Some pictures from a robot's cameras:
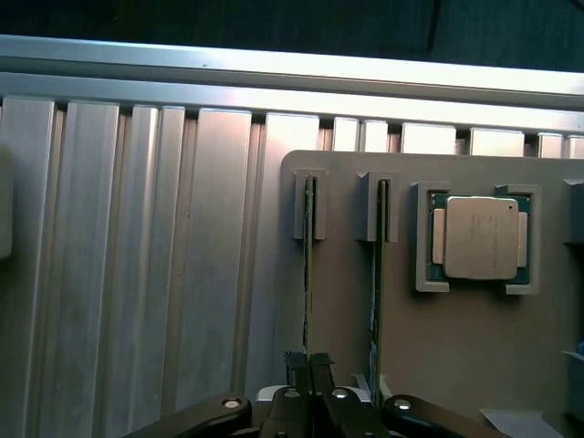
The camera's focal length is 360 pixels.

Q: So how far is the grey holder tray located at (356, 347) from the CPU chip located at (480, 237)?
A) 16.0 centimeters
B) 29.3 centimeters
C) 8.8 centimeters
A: C) 8.8 centimeters
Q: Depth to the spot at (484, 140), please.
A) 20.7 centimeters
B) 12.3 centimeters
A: A) 20.7 centimeters
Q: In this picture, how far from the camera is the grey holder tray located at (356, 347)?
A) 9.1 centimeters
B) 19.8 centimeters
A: B) 19.8 centimeters
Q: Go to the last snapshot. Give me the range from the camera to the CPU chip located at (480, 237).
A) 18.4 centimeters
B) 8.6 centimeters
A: A) 18.4 centimeters
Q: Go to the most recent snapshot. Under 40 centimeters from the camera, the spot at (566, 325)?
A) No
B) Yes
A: B) Yes
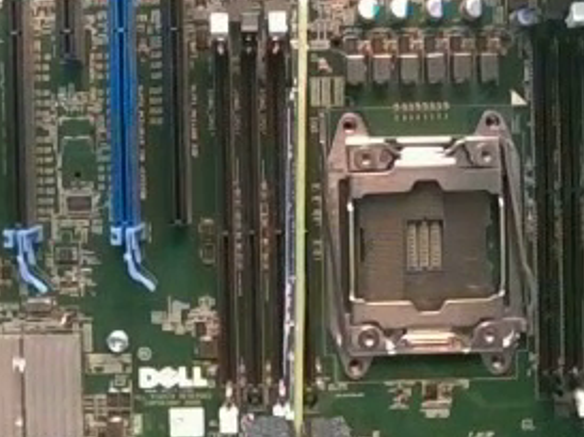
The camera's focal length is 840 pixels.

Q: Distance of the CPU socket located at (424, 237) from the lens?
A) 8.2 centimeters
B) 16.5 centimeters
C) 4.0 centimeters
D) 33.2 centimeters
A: D) 33.2 centimeters
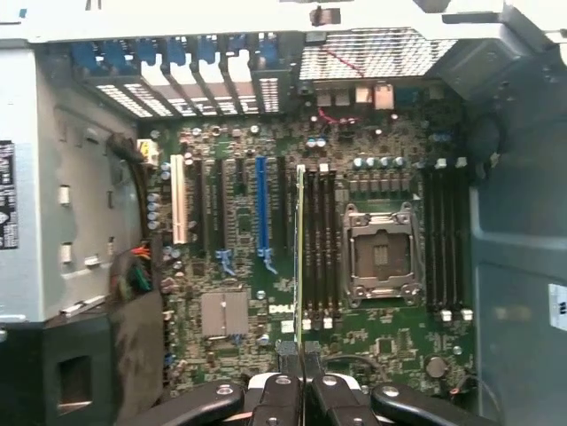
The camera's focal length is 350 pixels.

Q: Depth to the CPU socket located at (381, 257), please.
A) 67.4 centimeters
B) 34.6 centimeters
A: B) 34.6 centimeters
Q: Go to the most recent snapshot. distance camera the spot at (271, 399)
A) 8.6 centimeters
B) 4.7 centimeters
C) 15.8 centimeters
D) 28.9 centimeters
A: A) 8.6 centimeters
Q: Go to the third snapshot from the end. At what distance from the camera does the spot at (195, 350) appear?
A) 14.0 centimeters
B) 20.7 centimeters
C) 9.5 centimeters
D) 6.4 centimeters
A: B) 20.7 centimeters
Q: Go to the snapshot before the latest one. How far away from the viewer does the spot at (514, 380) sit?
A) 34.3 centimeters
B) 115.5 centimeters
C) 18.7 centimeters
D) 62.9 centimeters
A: A) 34.3 centimeters
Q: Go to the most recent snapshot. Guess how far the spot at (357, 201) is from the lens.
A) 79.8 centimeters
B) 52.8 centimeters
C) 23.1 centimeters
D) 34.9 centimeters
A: D) 34.9 centimeters
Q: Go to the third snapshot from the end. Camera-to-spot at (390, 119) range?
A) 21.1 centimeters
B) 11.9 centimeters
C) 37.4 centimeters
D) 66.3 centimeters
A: A) 21.1 centimeters
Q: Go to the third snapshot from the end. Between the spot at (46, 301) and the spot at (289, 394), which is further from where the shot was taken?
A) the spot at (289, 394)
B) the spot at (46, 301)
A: B) the spot at (46, 301)
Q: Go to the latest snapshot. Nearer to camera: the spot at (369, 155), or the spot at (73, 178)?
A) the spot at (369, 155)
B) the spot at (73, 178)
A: B) the spot at (73, 178)
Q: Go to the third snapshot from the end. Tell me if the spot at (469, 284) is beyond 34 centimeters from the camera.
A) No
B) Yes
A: A) No
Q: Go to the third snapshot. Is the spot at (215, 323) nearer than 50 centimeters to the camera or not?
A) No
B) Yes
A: B) Yes
